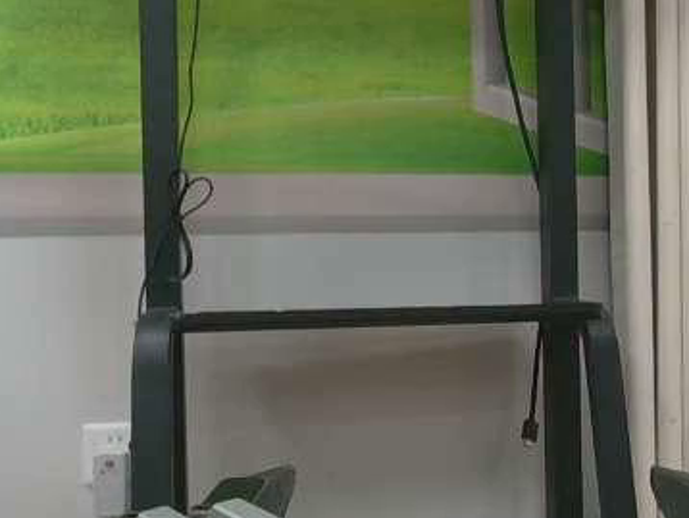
Now find how far pixel (405, 145) is from pixel (443, 397).
[A] 15 inches [B] 6 inches [C] 9 inches

A

How far is pixel (270, 349) away from pixel (370, 124)?
[A] 27 inches [B] 14 inches [C] 51 inches [D] 7 inches

B

Camera distance of pixel (505, 499)?
[A] 43 inches [B] 20 inches

A

Depth estimate for pixel (443, 397), please.
[A] 24 inches [B] 43 inches

B

